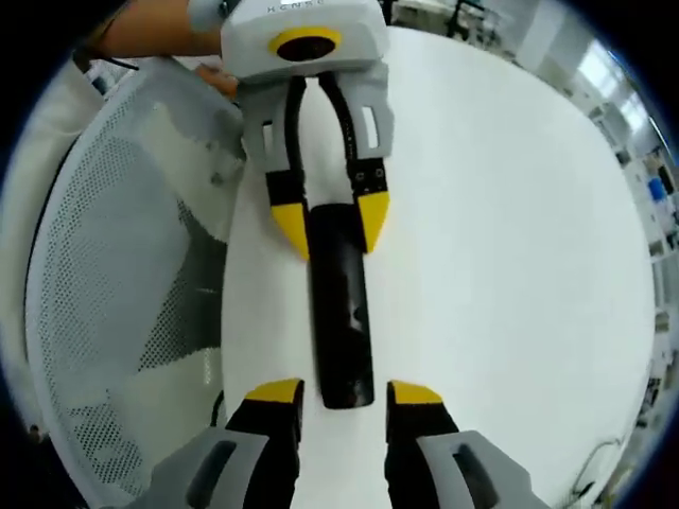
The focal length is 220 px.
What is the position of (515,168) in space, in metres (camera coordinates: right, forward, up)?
(0.217, 0.196, 0.129)

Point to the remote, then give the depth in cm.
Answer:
(340, 308), 15.4 cm

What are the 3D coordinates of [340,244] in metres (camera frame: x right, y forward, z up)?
(-0.001, 0.163, 0.020)

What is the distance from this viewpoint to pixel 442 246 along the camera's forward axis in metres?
0.177

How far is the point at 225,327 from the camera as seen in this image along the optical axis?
0.166 m

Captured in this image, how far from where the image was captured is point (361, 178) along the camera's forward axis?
13.4 cm

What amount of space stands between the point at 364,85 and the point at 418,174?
4.44 inches

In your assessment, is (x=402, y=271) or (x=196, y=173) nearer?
(x=402, y=271)

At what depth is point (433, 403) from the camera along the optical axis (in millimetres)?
73

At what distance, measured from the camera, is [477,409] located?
146 millimetres

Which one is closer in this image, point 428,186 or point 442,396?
point 442,396

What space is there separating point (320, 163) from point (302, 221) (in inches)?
3.35

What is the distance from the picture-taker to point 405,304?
168 mm

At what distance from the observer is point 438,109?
0.216 meters

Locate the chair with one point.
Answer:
[117, 297]

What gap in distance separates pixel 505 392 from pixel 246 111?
1.000ft

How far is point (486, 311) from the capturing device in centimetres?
16.5

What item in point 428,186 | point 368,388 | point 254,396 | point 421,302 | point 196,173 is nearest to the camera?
point 254,396

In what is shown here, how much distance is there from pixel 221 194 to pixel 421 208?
1204 mm
